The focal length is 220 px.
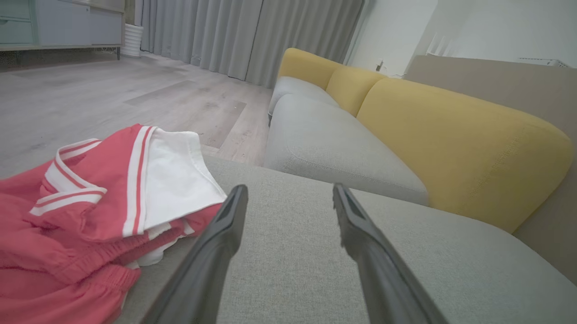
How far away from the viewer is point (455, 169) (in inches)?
29.35

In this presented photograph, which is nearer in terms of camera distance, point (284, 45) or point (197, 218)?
point (197, 218)

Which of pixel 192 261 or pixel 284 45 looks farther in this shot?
pixel 284 45

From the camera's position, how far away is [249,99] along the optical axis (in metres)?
2.57

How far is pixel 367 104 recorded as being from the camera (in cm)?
157.4

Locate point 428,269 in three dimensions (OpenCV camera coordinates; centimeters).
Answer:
(20.7, 14.6, 31.9)

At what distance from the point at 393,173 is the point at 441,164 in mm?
211

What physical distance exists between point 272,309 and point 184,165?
18.7 cm

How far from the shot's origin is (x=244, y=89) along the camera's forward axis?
294.6 cm

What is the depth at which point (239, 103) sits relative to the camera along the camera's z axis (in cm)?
229.1

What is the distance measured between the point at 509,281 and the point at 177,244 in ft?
1.74

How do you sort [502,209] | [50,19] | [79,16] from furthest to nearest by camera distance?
[79,16] > [50,19] > [502,209]

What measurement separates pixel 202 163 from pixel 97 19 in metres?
2.68

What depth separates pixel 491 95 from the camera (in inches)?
39.47

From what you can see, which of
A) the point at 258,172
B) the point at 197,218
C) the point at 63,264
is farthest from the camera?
the point at 258,172

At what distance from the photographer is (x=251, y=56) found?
11.285ft

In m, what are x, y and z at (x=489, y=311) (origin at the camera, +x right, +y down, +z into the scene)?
(0.276, 0.192, 0.283)

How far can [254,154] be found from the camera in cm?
136.5

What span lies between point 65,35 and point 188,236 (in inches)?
96.73

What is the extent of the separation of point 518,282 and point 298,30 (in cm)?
377.0

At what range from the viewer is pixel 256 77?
3.59m

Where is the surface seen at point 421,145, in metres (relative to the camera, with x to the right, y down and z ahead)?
(0.574, -0.114, 0.937)

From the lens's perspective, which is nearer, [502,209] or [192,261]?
[192,261]
